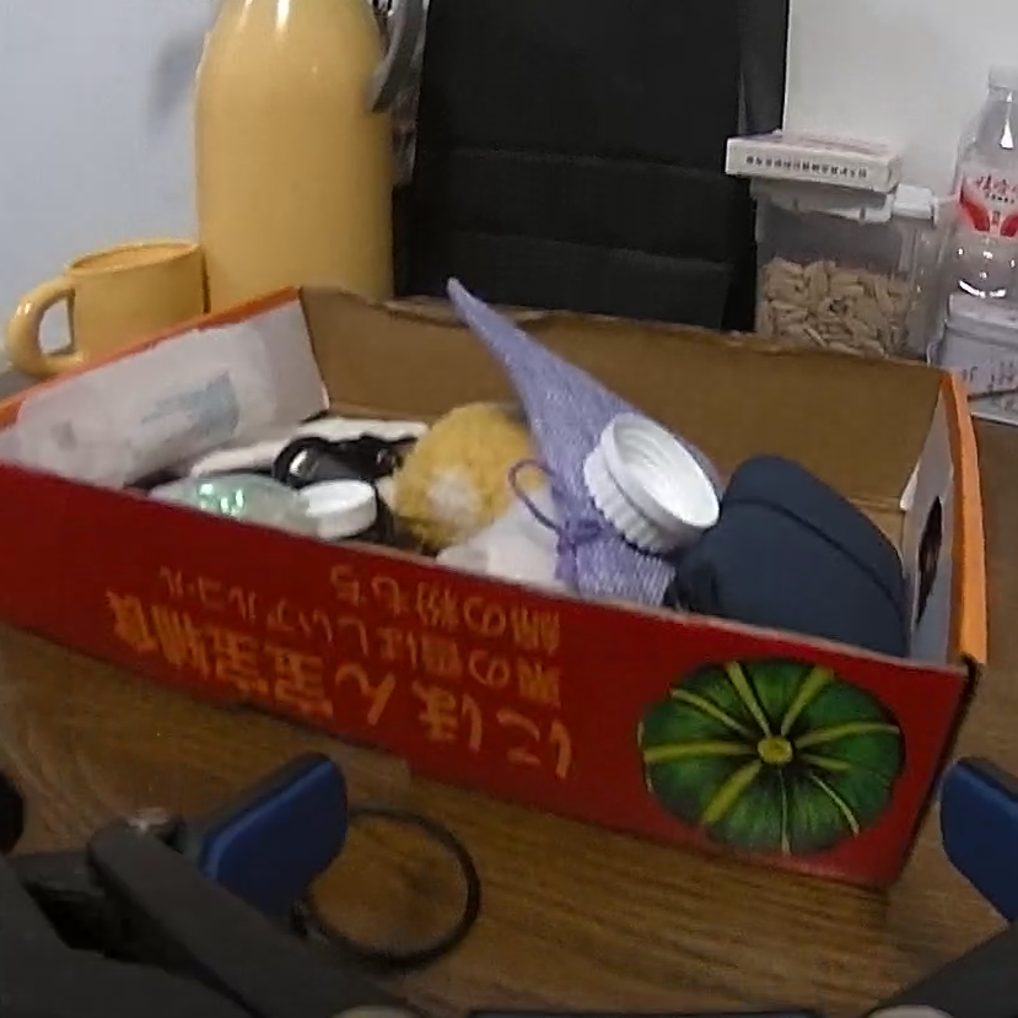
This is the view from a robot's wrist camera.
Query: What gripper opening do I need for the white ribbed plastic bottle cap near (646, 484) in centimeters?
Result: 3.9 centimetres
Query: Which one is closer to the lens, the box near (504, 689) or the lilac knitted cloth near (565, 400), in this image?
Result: the box
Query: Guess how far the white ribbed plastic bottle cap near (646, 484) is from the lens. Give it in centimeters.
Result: 25.1 centimetres
